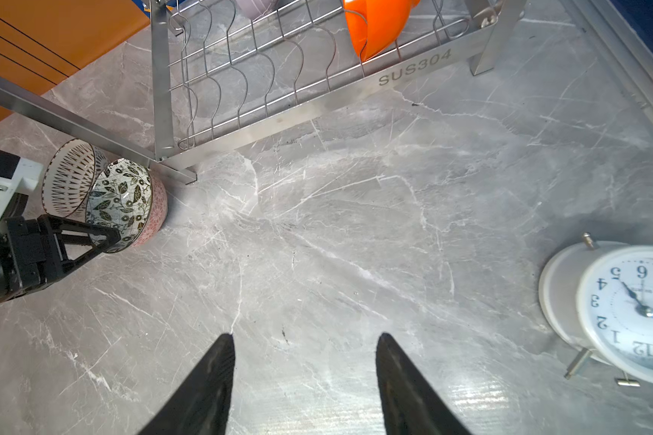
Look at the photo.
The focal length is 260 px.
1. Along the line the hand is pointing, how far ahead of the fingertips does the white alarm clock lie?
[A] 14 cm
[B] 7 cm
B
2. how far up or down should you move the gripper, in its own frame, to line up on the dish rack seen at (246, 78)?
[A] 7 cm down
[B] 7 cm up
B
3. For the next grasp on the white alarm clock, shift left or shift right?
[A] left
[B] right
B
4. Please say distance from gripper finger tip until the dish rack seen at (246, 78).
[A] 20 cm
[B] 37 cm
B
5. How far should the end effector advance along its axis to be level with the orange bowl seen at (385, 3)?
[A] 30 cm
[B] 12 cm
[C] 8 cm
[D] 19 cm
D
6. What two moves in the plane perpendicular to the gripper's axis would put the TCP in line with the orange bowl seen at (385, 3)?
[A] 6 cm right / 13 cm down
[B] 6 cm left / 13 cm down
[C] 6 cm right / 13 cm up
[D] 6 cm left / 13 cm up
C
